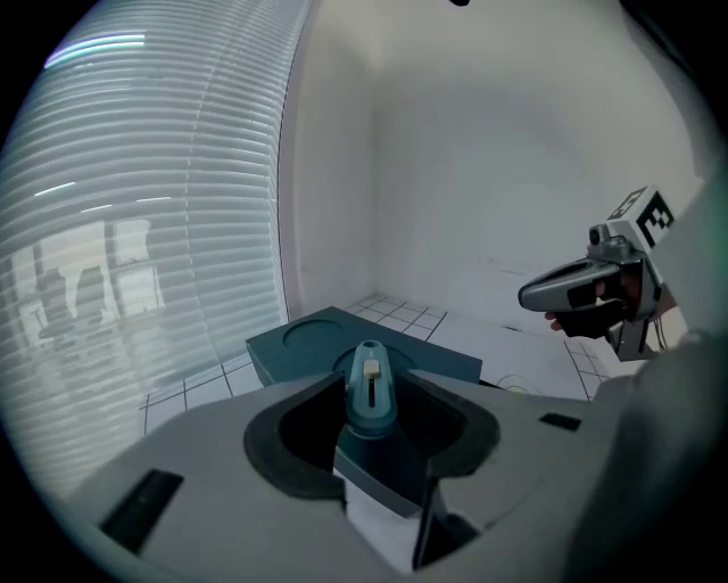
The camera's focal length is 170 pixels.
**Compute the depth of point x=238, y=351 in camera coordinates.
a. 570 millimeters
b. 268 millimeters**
b

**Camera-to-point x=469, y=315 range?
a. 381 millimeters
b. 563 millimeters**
a

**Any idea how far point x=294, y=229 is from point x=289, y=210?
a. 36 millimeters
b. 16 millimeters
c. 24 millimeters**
a

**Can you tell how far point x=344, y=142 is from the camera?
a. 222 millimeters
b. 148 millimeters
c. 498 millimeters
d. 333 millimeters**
d

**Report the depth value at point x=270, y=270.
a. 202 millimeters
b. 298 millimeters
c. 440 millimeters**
b

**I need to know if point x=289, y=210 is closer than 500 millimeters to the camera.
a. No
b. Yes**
b

